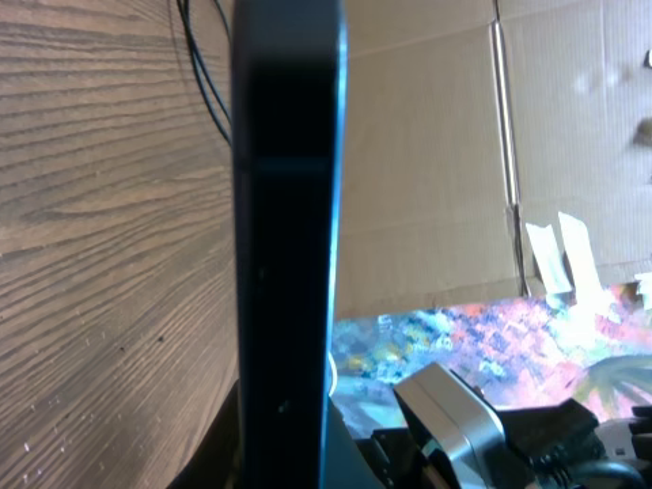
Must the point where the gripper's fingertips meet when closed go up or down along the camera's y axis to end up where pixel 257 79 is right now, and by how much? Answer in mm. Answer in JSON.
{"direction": "up", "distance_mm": 51}

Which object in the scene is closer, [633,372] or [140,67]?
[140,67]

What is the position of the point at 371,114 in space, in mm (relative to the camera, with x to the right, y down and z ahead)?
(97, -284, 979)

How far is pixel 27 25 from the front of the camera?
197 mm

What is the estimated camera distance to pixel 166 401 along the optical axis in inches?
10.38

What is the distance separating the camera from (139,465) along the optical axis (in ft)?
0.74

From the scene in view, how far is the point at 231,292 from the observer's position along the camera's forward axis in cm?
40.8

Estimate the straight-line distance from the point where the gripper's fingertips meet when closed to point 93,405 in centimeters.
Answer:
15.1

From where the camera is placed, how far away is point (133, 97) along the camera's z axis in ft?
0.94

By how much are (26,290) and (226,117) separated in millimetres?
340

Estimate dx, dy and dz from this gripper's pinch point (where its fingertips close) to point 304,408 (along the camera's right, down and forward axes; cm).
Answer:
(0.7, -1.2, -3.6)

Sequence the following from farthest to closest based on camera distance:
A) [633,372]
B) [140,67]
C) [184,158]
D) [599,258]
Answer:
[633,372]
[599,258]
[184,158]
[140,67]

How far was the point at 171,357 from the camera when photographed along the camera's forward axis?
28.0cm

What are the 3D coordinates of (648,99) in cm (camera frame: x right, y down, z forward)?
(65.8, -29.7, 96.0)

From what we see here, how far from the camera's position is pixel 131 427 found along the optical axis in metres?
0.23

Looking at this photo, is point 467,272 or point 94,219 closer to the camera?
point 94,219

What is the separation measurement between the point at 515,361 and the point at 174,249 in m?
1.05

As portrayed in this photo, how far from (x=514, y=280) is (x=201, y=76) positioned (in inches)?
35.09

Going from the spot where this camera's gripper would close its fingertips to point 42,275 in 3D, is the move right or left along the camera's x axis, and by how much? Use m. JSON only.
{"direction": "left", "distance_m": 0.114}

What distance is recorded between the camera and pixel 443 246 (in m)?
1.05

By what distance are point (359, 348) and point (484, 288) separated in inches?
13.39

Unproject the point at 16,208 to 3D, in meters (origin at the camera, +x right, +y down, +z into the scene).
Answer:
(-0.129, -0.015, 0.173)

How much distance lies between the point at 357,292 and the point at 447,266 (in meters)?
0.22

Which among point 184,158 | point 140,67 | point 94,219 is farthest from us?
point 184,158

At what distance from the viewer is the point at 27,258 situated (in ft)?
0.57

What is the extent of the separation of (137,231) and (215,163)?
0.563 feet

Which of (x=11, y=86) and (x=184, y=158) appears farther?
(x=184, y=158)
